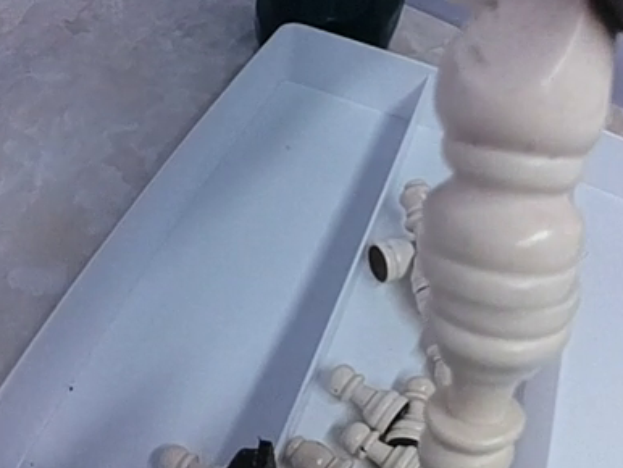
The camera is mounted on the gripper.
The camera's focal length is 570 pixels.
The spot at pixel x=407, y=100 vs the spot at pixel x=533, y=449: is the first one farther from the camera? True or false?
True.
dist the spot at pixel x=226, y=320 to the spot at pixel x=41, y=87?
distance from the spot at pixel x=226, y=320 to the spot at pixel x=41, y=87 is roughly 0.178 m
Quick one: the spot at pixel x=572, y=434 nearer the lens than the spot at pixel x=234, y=225? True or false?
True.
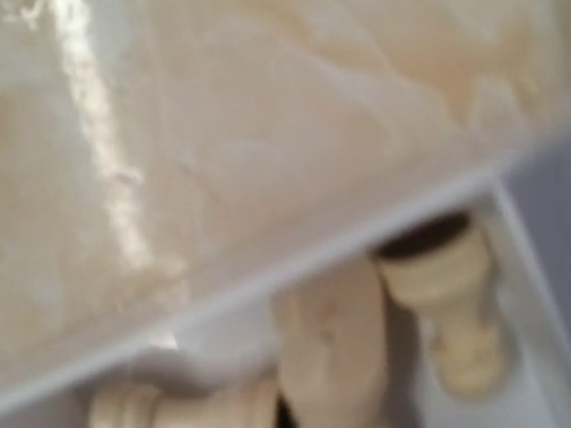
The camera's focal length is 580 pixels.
dist the spot at pixel x=85, y=306 to the spot at pixel x=176, y=125?
distance from the spot at pixel x=85, y=306 to the spot at pixel x=176, y=125 is roughly 0.037 m
